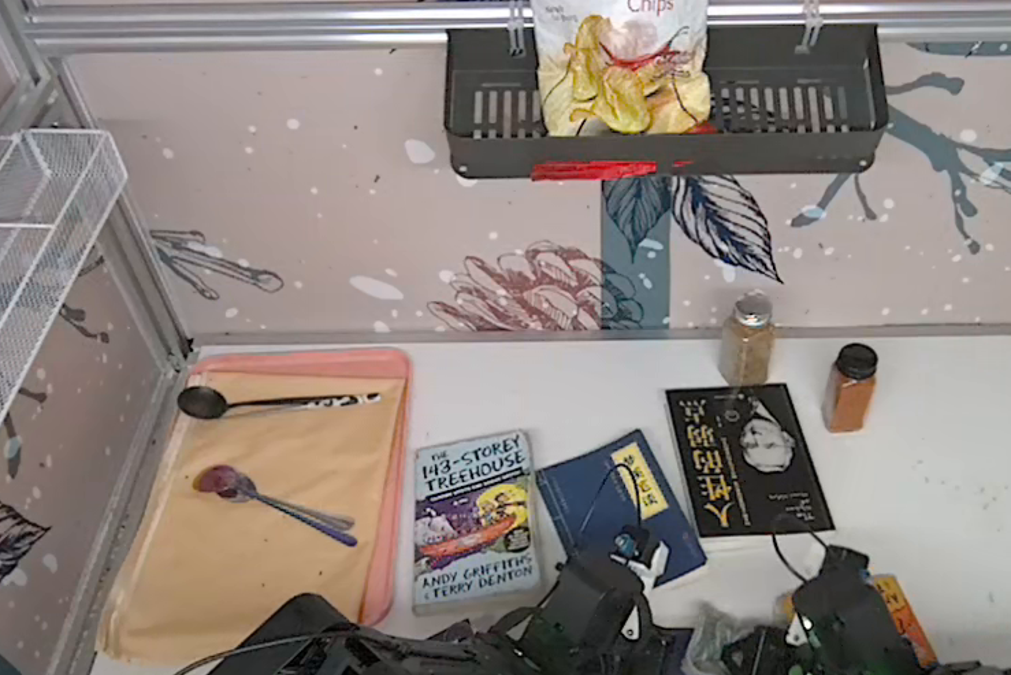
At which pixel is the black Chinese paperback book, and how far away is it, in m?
(749, 467), 1.085 m
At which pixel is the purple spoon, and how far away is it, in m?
(222, 479), 1.091 m
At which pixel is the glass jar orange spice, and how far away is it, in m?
(847, 397), 1.097 m
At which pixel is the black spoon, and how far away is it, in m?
(199, 403), 1.151 m
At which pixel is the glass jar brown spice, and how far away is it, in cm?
(749, 349), 112.6 cm
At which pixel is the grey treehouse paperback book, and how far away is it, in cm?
(474, 497), 104.7 cm
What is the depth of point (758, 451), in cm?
110.3
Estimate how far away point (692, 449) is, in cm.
109.4
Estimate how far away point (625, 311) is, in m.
1.267
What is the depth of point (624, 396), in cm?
116.0
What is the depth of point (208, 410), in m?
1.149
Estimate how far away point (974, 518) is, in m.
1.062
